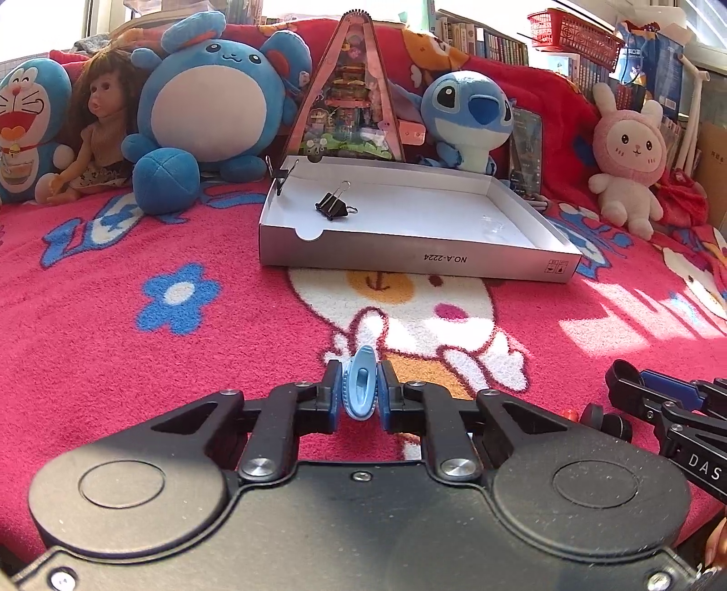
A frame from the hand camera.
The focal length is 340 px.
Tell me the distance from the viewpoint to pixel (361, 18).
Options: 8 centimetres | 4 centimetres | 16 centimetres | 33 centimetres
33 centimetres
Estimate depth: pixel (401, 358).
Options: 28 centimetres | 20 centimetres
20 centimetres
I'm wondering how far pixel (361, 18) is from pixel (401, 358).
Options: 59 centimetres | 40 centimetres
40 centimetres
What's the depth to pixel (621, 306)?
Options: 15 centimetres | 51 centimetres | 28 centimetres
28 centimetres
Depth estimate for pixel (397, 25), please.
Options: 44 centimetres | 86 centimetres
44 centimetres
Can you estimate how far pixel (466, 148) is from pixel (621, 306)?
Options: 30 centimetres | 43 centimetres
30 centimetres
